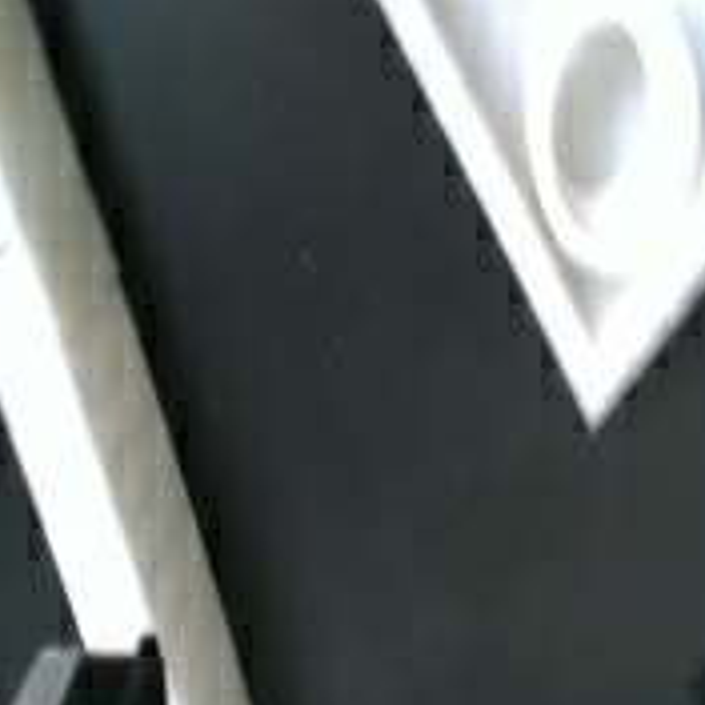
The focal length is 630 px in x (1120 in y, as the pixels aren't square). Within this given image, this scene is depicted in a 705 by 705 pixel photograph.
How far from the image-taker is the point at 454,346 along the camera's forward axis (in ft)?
0.56

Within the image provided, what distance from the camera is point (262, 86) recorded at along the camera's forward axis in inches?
6.47

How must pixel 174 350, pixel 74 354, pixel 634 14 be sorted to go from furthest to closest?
pixel 174 350 > pixel 74 354 > pixel 634 14

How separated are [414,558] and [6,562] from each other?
12.7 cm

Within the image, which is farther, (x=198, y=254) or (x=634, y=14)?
(x=198, y=254)

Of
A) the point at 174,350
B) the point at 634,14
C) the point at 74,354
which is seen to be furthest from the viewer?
the point at 174,350

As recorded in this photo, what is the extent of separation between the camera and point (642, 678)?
0.589 feet

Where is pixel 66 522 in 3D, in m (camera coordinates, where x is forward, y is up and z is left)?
(0.163, -0.024, 0.071)

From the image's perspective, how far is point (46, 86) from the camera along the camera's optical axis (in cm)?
16.8

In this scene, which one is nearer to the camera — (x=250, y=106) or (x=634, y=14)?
(x=634, y=14)

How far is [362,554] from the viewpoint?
0.19m

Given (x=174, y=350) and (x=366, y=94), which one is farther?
(x=174, y=350)

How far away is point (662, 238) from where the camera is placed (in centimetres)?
13.0

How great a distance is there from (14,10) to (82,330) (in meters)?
0.05

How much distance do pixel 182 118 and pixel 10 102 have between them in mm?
39

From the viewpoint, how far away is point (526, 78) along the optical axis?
0.503ft

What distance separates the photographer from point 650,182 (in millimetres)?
135

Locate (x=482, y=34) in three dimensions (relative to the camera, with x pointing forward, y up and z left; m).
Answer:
(0.153, 0.044, -0.032)

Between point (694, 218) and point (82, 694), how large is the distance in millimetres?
121

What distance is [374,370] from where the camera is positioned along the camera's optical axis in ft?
0.57

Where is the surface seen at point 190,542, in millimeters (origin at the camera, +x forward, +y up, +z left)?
(185, -31, 47)

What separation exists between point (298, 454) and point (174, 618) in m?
0.04

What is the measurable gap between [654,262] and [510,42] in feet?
0.15
